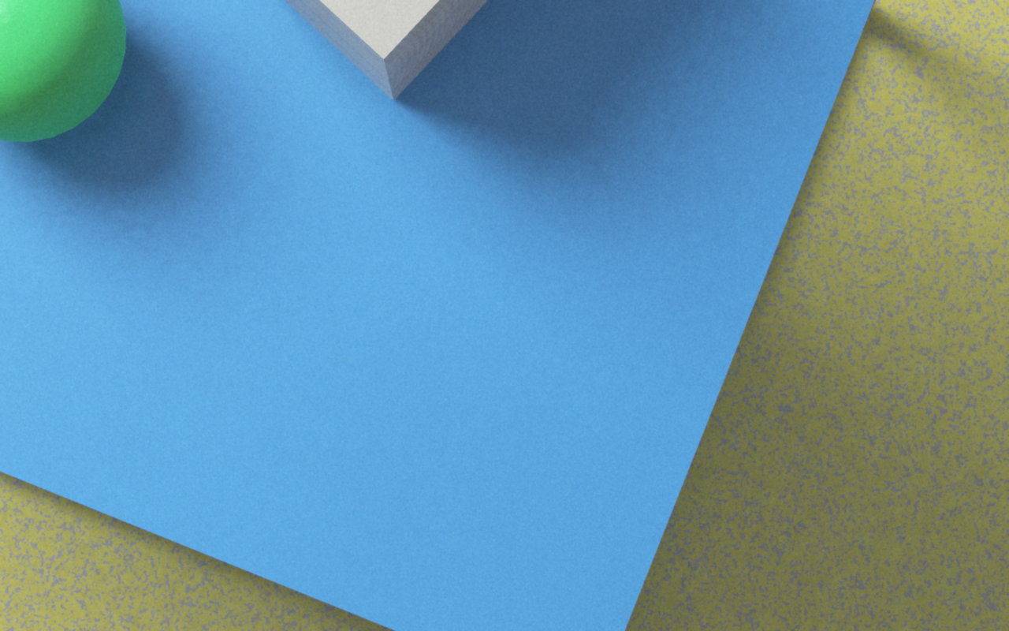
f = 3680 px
- pixel (120, 482) depth from viewpoint (cm): 118
- proximity winner pixel (960, 448) vs pixel (716, 58): pixel (716, 58)
- camera range to pixel (43, 470) (cm): 118
- which nearer pixel (905, 207) or pixel (530, 194): pixel (530, 194)
- estimated depth of pixel (670, 528) (cm): 149
